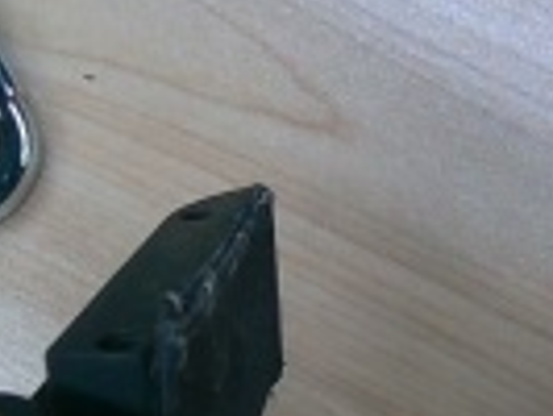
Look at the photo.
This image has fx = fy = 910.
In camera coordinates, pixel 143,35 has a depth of 14.0 centimetres.
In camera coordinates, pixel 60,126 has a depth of 13.9 centimetres.
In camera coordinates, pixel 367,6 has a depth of 13.4 centimetres.
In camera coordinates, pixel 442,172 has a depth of 12.6 centimetres.
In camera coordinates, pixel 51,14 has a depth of 14.3 centimetres.
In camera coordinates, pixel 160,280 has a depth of 8.0 centimetres.
